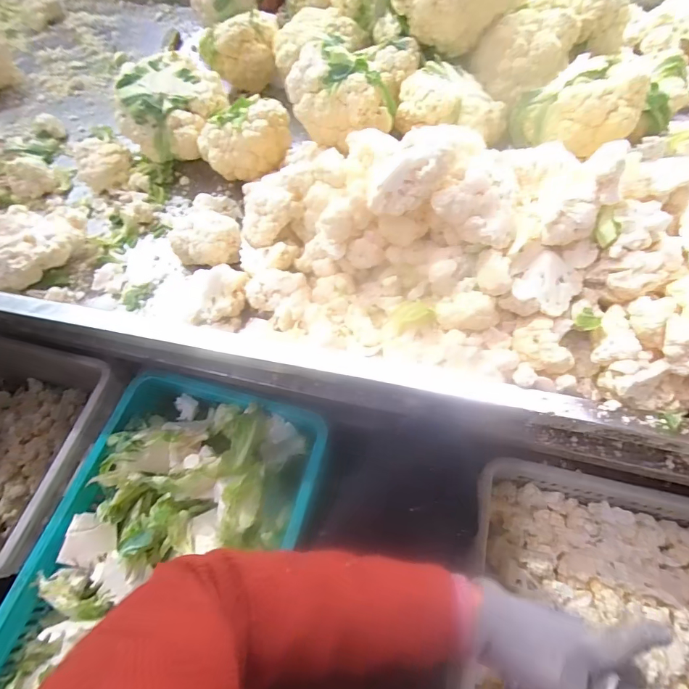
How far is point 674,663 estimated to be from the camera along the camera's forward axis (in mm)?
504

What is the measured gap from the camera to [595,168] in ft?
1.40

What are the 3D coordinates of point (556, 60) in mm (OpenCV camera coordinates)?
(354, -474, 677)

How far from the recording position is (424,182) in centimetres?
46.6

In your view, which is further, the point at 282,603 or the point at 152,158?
the point at 152,158

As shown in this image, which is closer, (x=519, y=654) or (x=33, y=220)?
(x=519, y=654)

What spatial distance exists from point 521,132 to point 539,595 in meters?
0.69

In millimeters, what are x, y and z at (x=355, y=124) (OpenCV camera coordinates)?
(17, -328, 605)

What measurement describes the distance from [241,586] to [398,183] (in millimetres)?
426

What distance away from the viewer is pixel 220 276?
554 millimetres

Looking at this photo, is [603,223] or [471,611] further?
[603,223]

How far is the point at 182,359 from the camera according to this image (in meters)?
0.58

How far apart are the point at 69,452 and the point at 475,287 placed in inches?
26.31

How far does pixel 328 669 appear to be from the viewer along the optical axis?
0.29 m

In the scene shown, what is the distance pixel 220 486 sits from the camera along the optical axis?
23.44 inches

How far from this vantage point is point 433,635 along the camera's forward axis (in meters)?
0.30

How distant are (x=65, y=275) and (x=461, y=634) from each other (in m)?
0.74

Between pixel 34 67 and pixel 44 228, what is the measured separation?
0.66 m

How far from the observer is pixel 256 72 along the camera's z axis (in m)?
0.84

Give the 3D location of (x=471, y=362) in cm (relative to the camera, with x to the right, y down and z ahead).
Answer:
(15.2, 2.1, 48.8)

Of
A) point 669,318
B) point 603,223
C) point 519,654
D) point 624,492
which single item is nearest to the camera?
point 519,654

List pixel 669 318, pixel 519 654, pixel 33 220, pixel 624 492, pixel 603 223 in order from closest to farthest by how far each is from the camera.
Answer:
1. pixel 519 654
2. pixel 669 318
3. pixel 603 223
4. pixel 624 492
5. pixel 33 220

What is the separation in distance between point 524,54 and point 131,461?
0.92 metres
